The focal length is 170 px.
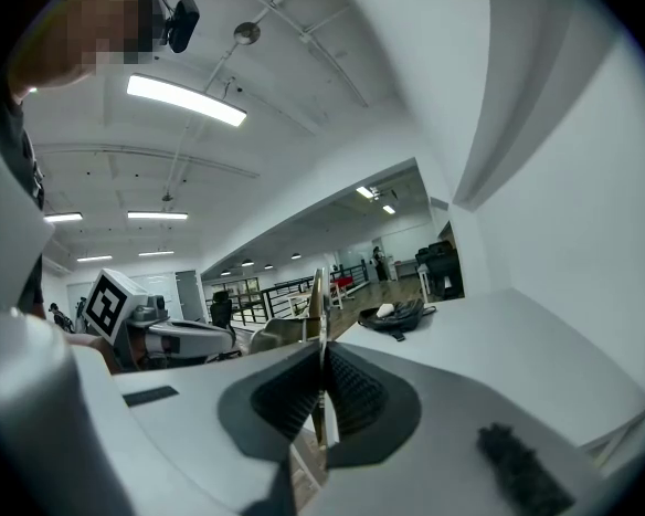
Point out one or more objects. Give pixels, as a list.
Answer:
- blade (317,303)

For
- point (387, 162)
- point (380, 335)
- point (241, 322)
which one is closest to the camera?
point (380, 335)

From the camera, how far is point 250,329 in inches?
149.87

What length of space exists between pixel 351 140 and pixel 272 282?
4.451 meters

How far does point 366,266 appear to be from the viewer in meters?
5.218

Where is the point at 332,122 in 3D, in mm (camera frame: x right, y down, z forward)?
(147, -2102, 2149)

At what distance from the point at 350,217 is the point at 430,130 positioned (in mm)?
4113

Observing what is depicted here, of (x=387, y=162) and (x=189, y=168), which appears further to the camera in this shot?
(x=189, y=168)

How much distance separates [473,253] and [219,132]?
362.8 cm

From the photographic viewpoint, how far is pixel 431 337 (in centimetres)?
57.9

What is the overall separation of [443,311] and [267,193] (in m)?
3.324

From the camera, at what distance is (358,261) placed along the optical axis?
5.272m

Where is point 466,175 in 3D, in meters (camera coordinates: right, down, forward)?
(0.879, -0.513, 0.756)

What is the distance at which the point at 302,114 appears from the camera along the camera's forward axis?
1.926m

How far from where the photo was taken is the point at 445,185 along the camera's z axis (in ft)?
4.459

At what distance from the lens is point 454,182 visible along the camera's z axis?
1.001 m

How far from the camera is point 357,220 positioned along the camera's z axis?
16.776 feet
